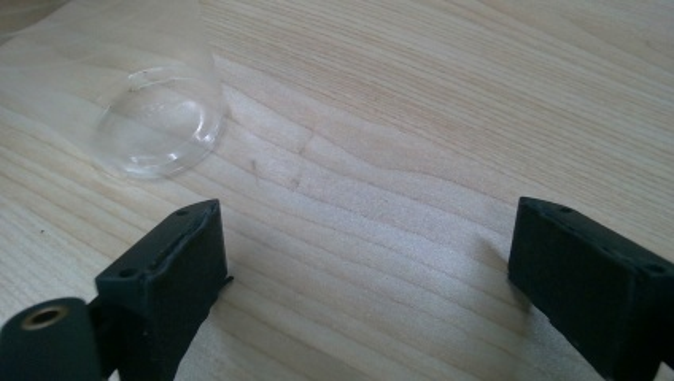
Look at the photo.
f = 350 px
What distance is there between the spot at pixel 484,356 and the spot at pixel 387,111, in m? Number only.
0.085
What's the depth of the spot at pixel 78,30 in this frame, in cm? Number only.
15.2
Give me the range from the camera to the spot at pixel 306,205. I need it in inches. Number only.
4.4
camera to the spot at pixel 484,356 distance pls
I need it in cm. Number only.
9.0
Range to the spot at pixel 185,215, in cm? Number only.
7.8
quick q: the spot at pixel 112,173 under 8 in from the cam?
Yes
